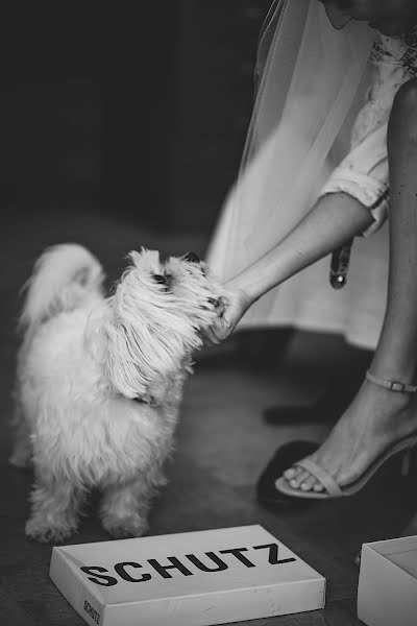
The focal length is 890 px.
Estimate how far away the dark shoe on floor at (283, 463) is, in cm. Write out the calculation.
Endpoints: (289, 442), (289, 513)
Physical size ≈ 13.4 cm
Size in pixels = 513 − 442 = 71 px
Depth = focal length × physical size / size in pixels = 890 × 13.4 / 71 = 168.0 cm
